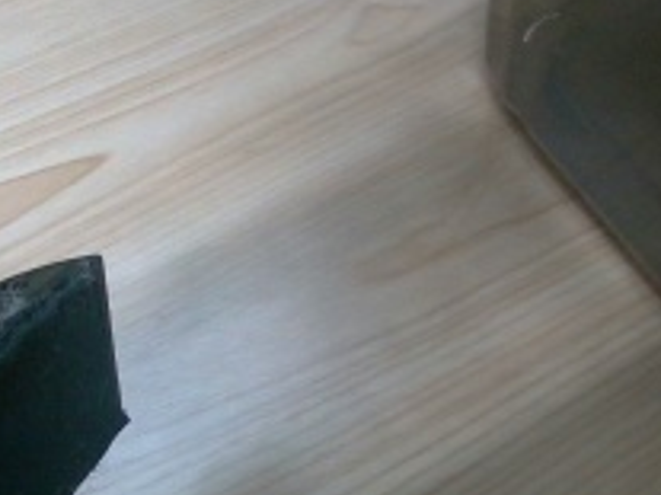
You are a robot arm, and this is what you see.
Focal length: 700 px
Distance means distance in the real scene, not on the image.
measured distance point column 100, row 132 to point column 400, row 167: 0.068 m
point column 467, row 174 z-depth: 0.152 m
measured depth of point column 196, row 55: 0.171 m
farther object (point column 378, row 317 | point column 100, row 132): point column 100, row 132
point column 193, row 320 camera depth: 0.140 m
point column 400, row 167 distance from lens: 0.154 m
